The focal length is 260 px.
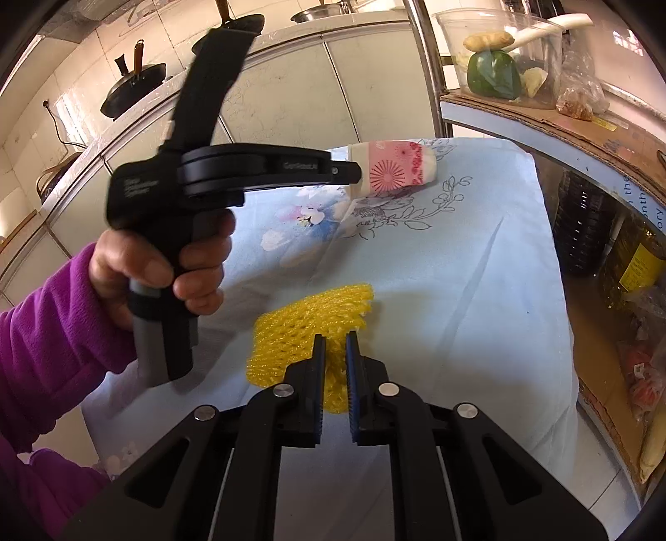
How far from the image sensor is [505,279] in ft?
0.440

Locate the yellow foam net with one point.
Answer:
(300, 329)

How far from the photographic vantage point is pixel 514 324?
11.5cm

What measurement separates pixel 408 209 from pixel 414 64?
0.908 meters

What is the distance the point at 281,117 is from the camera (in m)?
0.683

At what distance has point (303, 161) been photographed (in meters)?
0.116

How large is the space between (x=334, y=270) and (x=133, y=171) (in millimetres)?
150

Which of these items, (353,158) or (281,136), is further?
(281,136)

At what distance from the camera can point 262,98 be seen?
61.9 centimetres

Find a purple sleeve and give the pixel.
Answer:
(50, 333)

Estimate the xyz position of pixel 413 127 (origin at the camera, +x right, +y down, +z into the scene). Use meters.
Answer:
(0.316, -0.590, 0.864)

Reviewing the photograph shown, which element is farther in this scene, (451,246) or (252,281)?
(252,281)

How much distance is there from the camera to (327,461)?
10.3cm

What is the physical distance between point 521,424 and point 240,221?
1.077 feet

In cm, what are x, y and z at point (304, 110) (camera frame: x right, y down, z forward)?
(-9.4, -52.6, 69.6)

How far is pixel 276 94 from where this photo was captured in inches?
24.68

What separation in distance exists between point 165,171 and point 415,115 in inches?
40.43

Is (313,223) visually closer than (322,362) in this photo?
No

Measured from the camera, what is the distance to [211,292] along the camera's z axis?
14.0 centimetres
